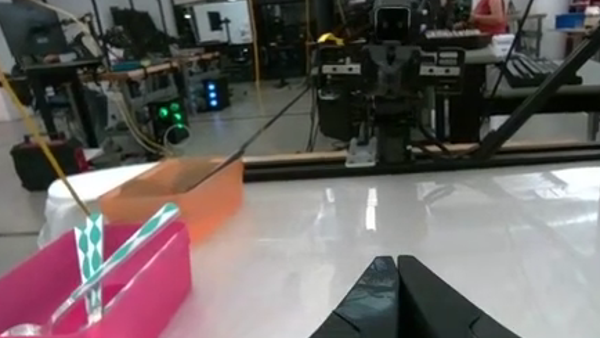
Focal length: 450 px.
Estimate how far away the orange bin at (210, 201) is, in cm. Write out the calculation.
True span ≈ 18.1 cm
Edge pixels: (100, 200), (241, 200)
Span in pixels = 241 - 100 = 141 px
Depth = focal length × true span / span in pixels = 450 × 18.1 / 141 = 57.8 cm
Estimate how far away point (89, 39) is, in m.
3.440
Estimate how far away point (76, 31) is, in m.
3.410
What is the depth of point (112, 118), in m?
3.608
